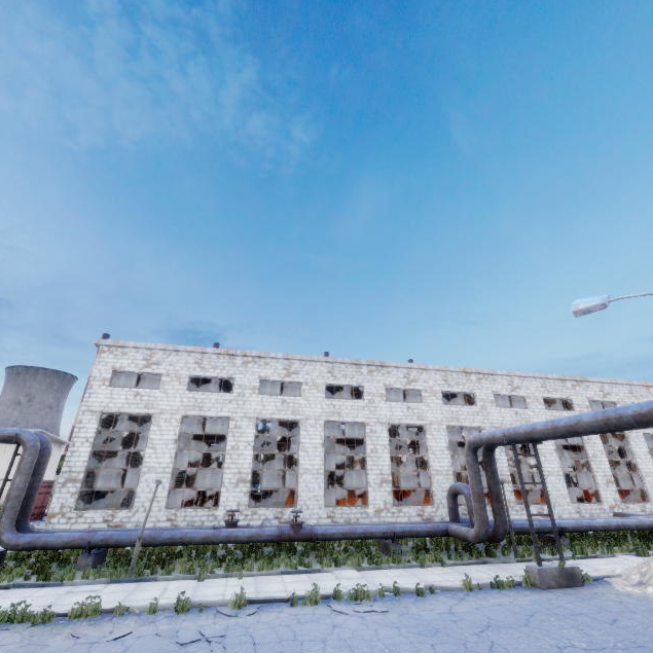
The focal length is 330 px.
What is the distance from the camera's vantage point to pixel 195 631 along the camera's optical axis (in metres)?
7.87

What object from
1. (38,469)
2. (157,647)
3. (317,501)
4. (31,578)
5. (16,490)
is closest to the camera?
(157,647)

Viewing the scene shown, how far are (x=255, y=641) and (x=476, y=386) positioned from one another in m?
22.7

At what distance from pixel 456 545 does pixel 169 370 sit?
782 inches

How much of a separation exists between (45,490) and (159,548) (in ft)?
66.3

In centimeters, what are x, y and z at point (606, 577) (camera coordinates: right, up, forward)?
(1047, -949, 1227)

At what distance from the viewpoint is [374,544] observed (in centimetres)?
1783

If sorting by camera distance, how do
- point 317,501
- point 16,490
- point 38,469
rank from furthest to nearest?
point 317,501
point 38,469
point 16,490

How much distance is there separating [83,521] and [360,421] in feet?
53.8

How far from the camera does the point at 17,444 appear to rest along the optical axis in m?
14.5

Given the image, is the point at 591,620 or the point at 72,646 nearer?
the point at 72,646

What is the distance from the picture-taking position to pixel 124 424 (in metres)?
25.4

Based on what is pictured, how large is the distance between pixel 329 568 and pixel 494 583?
6.01 metres

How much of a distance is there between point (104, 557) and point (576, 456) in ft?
179

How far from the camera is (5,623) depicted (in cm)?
822

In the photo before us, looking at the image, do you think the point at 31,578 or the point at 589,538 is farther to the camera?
the point at 589,538

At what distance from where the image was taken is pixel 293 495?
74.3ft

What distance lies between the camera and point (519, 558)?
1480 cm

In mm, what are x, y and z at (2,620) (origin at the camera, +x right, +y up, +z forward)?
(-8243, -7537, 8283)

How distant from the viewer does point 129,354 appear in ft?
69.1

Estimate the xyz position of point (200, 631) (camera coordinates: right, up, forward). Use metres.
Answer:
(-3.08, -7.47, 7.91)

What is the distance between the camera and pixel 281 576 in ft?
41.0

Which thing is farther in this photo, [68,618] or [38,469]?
[38,469]
